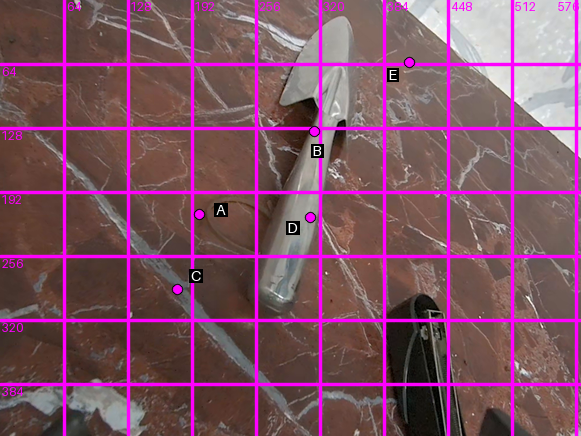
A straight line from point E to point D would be 272 millimetres long.
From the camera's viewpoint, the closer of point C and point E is point C.
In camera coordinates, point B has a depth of 257 millimetres.
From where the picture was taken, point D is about 223 millimetres away.
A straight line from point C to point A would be 42 millimetres long.
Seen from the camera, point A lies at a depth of 221 millimetres.
